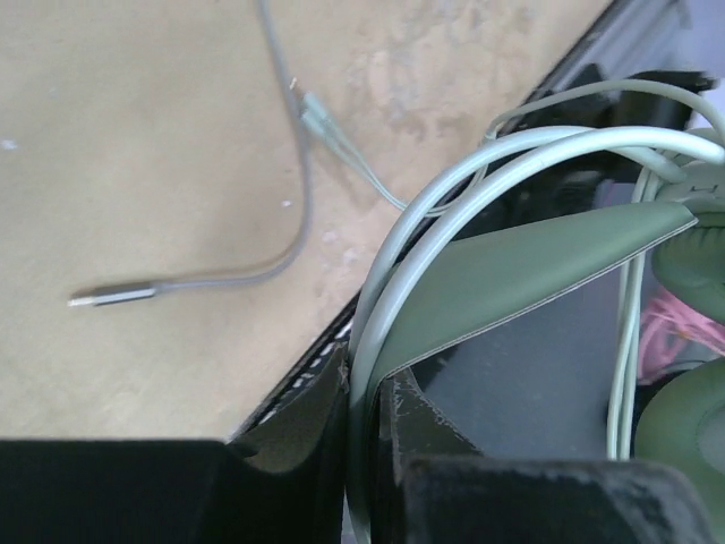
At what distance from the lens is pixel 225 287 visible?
359 millimetres

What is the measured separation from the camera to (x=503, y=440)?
537 millimetres

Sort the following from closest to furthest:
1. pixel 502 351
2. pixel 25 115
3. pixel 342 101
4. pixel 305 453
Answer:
1. pixel 305 453
2. pixel 25 115
3. pixel 342 101
4. pixel 502 351

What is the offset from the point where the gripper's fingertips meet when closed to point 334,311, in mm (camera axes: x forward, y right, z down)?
(260, -27, 6)

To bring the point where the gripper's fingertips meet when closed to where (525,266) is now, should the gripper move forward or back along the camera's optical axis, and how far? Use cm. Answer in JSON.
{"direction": "back", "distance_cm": 2.2}

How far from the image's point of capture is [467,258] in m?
0.131

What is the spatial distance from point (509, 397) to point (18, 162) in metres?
0.475

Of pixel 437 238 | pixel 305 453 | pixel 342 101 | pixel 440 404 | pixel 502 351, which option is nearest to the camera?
pixel 305 453

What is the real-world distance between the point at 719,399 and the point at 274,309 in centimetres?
29.2

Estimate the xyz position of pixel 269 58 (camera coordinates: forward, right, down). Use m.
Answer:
(0.350, -0.065, -0.151)

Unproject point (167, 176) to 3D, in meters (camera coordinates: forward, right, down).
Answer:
(0.328, -0.127, -0.062)

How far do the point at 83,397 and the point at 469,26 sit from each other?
424 mm

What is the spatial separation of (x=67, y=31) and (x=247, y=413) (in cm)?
27.4

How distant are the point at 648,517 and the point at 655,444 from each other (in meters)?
0.180

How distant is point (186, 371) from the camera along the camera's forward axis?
1.159ft

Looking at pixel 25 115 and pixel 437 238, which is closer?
pixel 437 238

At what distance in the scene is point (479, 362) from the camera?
0.498 metres

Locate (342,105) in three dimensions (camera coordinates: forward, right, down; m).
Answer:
(0.384, -0.015, -0.130)

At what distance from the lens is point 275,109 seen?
358mm

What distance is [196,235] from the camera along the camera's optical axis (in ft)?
1.125

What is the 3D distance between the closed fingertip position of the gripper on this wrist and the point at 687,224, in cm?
9.7

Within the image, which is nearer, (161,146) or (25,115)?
(25,115)

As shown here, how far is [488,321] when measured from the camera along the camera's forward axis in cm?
11.8

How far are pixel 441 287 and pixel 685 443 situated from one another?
0.402 feet

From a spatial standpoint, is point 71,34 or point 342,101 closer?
point 71,34

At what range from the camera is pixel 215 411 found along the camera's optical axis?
0.369 meters

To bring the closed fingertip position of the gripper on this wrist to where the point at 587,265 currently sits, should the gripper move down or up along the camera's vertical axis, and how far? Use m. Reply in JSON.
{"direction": "up", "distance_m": 0.028}
